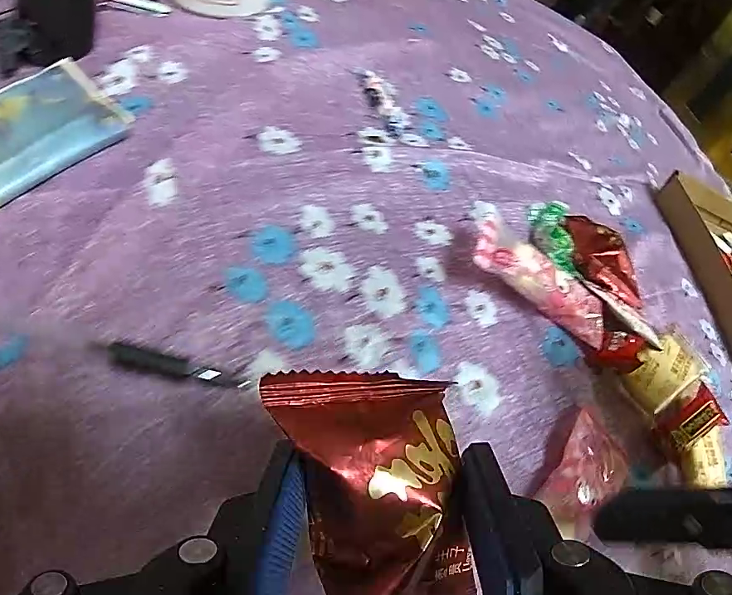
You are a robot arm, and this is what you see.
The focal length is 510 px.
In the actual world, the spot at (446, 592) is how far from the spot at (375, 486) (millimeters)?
33 mm.
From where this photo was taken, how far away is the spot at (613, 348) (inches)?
10.1 in.
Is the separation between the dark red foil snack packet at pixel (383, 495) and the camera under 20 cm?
Yep.
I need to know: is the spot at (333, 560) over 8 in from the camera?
Nope.
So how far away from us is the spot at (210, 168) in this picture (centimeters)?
24.0 cm.
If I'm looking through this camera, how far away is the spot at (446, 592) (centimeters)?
9.9 cm.
